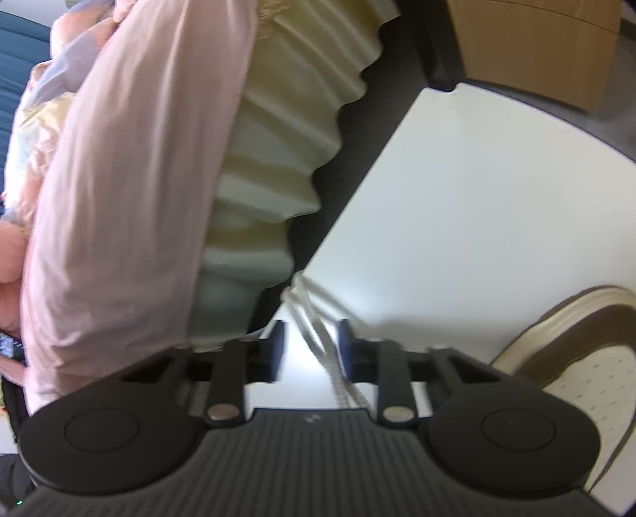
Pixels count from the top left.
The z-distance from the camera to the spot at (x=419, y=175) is 19.3 centimetres.
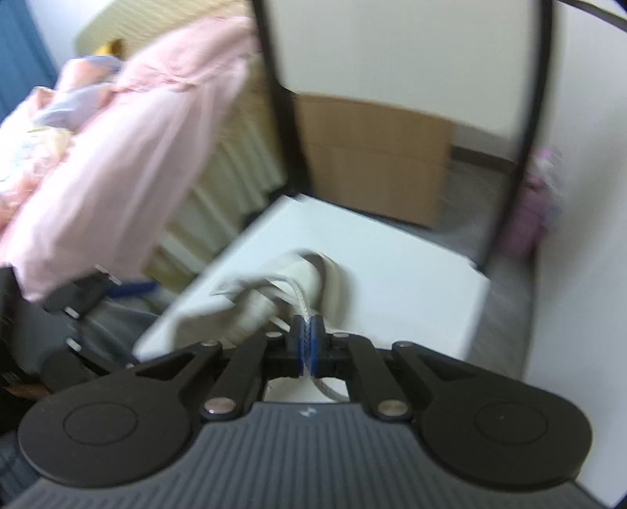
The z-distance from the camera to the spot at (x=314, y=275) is 32.5 centimetres.
